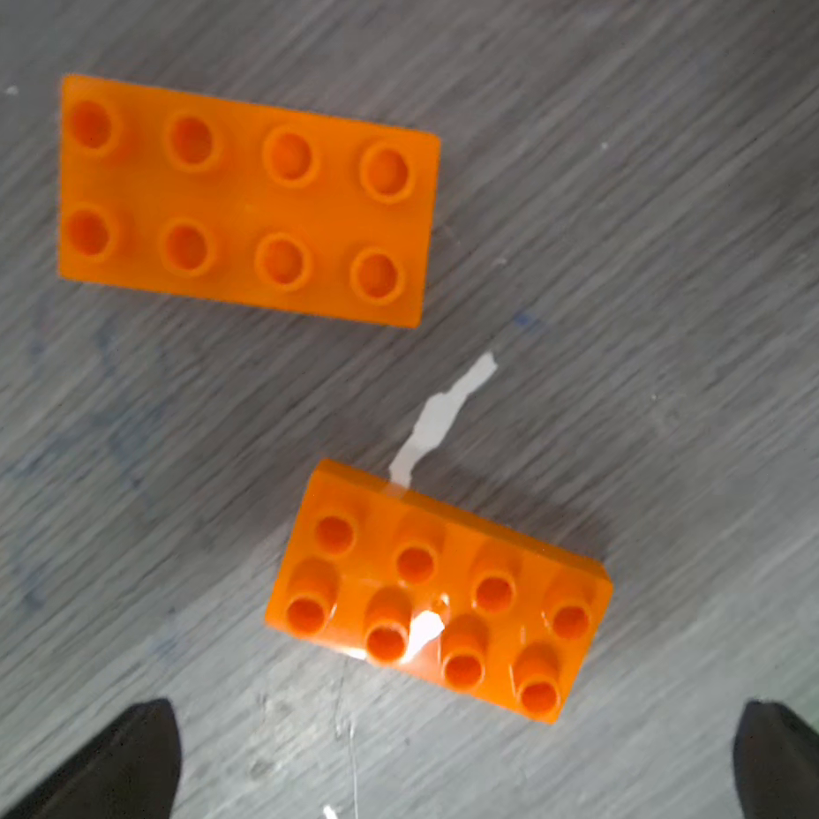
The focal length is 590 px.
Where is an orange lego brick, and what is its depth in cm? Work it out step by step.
Pixel: (237, 202)
Opposite edges: (61, 175), (429, 228)
Size in the image = sqrt((429 - 61)**2 + (228 - 175)**2) = 372 px
Real size ~ 6.1 cm
Distance = focal length * real size / size in the image = 590 * 6.1 / 372 = 9.7 cm
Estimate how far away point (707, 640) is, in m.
0.126
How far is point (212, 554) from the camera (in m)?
0.120
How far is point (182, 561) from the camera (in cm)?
12.0
